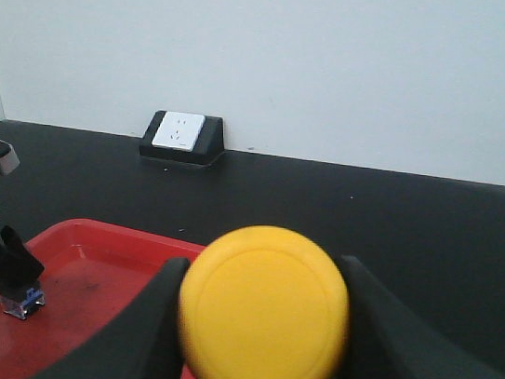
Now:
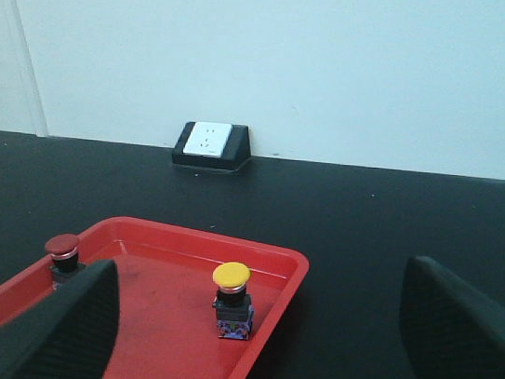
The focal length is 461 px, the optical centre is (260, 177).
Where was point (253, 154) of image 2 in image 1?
[227, 147]
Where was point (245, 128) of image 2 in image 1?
[219, 120]
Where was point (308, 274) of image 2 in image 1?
hidden
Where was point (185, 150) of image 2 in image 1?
[154, 142]
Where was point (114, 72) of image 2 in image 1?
[78, 53]
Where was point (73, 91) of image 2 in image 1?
[32, 73]
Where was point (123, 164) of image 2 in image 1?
[86, 155]
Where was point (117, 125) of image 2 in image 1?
[81, 111]
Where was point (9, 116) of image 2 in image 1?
out of view
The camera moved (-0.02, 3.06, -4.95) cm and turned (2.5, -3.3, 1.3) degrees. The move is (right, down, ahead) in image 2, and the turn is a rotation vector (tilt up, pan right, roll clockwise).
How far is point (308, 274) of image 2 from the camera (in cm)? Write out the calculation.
Same point in image 1: hidden, so can't triangulate
Depth by eye ≈ 59.5 cm
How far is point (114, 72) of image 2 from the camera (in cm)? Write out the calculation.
Same point in image 1: (78, 53)
Lens distortion: small
With the camera's turn undone = (78, 53) rotated by (-2.5, 3.3, -1.3) degrees = (107, 80)
Disparity in y = 80 − 72 = 8 px, too small to triangulate
Depth by eye ≈ 105.4 cm
